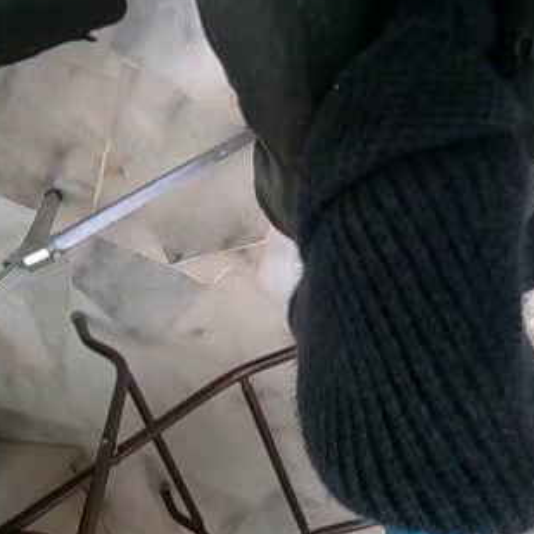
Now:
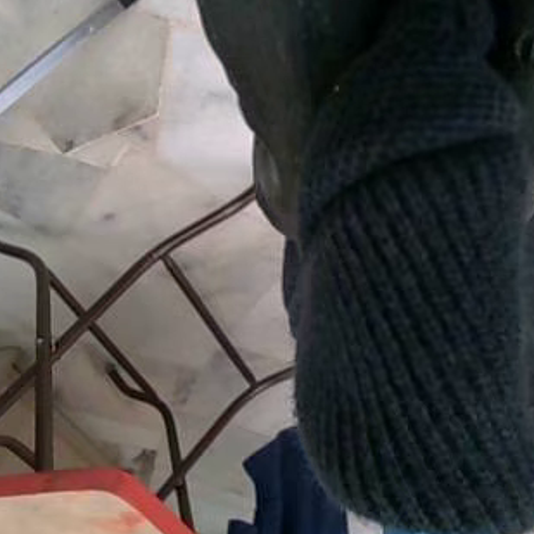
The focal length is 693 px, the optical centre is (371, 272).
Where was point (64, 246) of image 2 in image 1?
[149, 353]
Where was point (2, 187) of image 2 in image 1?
[107, 287]
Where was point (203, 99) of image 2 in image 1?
hidden
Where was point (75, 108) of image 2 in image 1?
[192, 223]
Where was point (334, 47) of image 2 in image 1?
on the gripper
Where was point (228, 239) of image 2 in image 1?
hidden
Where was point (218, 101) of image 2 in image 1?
hidden
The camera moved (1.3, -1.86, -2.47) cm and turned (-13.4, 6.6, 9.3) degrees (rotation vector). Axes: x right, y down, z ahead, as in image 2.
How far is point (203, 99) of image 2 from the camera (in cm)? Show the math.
Match in image 1: hidden, so can't triangulate
Depth ≈ 101.1 cm
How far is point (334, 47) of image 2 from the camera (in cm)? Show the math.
Match in image 1: it moves with the camera, so can't triangulate
Depth ≈ 6.2 cm
